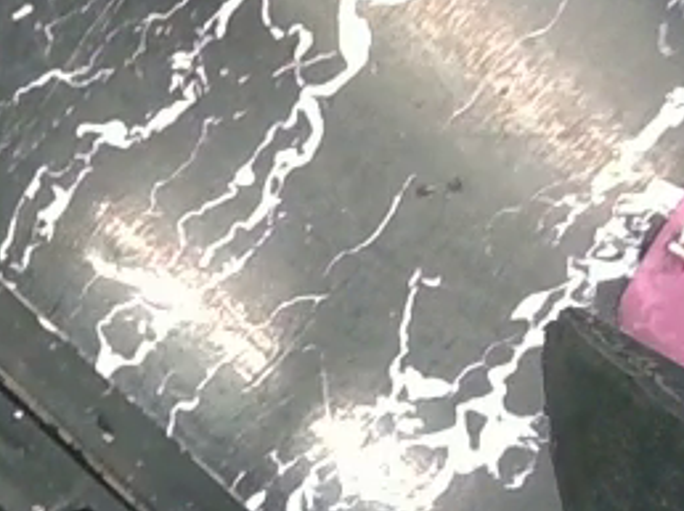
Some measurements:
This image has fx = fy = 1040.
**Please report the distance between the lens and pixel (279, 136).
a. 0.197 meters b. 0.899 meters c. 0.420 meters**
c. 0.420 meters

**depth from camera for pixel (173, 223)
a. 0.289 meters b. 0.425 meters**
b. 0.425 meters

**Checking: how far is pixel (375, 99) from my camera right now?
a. 0.177 meters b. 0.418 meters c. 0.272 meters d. 0.642 meters**
b. 0.418 meters

**Determine the distance from pixel (94, 168) to pixel (388, 176).
a. 0.121 meters b. 0.234 meters**
a. 0.121 meters

**From the camera's viewpoint, is pixel (563, 440) closer in than pixel (62, 419)?
a. Yes b. No**
a. Yes

**what is distance of pixel (94, 168) to the camera
a. 0.423 meters b. 0.671 meters c. 1.063 meters d. 0.267 meters**
a. 0.423 meters

**I want to know how far pixel (173, 223) is from pixel (279, 136).
a. 0.030 meters b. 0.205 meters c. 0.057 meters d. 0.108 meters**
c. 0.057 meters

**Work out how far pixel (388, 176) is from the camera's viewpoint.
a. 0.899 meters b. 0.422 meters**
b. 0.422 meters

